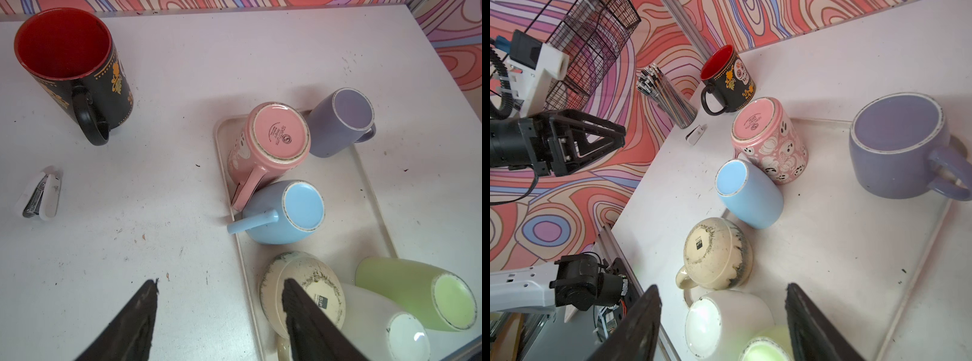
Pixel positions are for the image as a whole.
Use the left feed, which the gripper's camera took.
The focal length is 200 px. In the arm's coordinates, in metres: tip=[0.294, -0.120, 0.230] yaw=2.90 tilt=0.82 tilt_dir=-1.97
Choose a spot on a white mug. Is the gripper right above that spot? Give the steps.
White mug: pixel (408, 334)
Where the gripper would land: (193, 268)
Offset right in the picture ≈ 0.225 m
Offset up in the picture ≈ -0.061 m
Picture right, in the arm's axes = (cos(yaw), sin(yaw)) = (cos(2.90), sin(2.90)) = (-0.971, 0.239)
Picture up, in the arm's axes = (-sin(yaw), cos(yaw)) = (-0.239, -0.971)
Move = offset right × picture right + offset up × picture up = 0.225 × (-0.971, 0.239) + (-0.061) × (-0.239, -0.971) = (-0.204, 0.113) m
Goal = tip + move = (0.294, -0.120) + (-0.204, 0.113) = (0.090, -0.007) m
Distance to move = √((-0.204)² + 0.113²) = 0.233 m
Lined up (within 0.02 m)? 0.233 ≥ 0.02, so no
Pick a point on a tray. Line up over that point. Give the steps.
Tray: pixel (345, 203)
Where the gripper would land: (193, 268)
Offset right in the picture ≈ 0.269 m
Offset up in the picture ≈ 0.096 m
Picture right, in the arm's axes = (cos(yaw), sin(yaw)) = (cos(2.90), sin(2.90)) = (-0.971, 0.239)
Picture up, in the arm's axes = (-sin(yaw), cos(yaw)) = (-0.239, -0.971)
Move = offset right × picture right + offset up × picture up = 0.269 × (-0.971, 0.239) + 0.096 × (-0.239, -0.971) = (-0.284, -0.029) m
Goal = tip + move = (0.294, -0.120) + (-0.284, -0.029) = (0.010, -0.149) m
Distance to move = √((-0.284)² + (-0.029)²) = 0.285 m
Lined up to begin with (within 0.02 m)? 0.285 ≥ 0.02, so no
